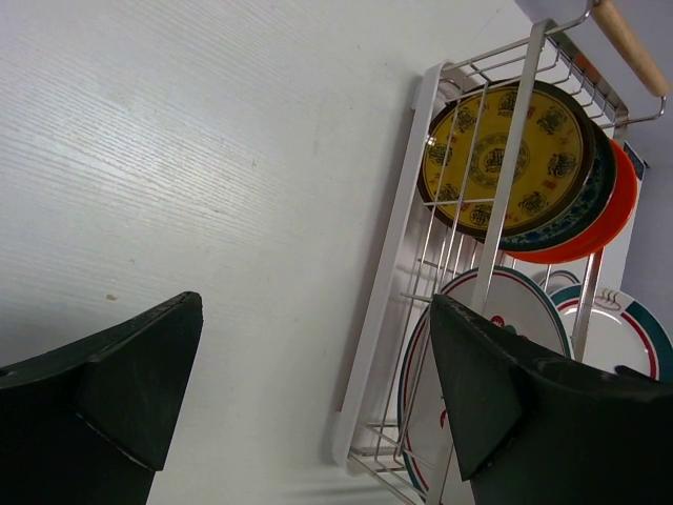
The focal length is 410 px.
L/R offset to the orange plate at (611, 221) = Right by 267 mm.
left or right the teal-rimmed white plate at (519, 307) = Right.
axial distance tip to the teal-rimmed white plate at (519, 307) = 87 mm.
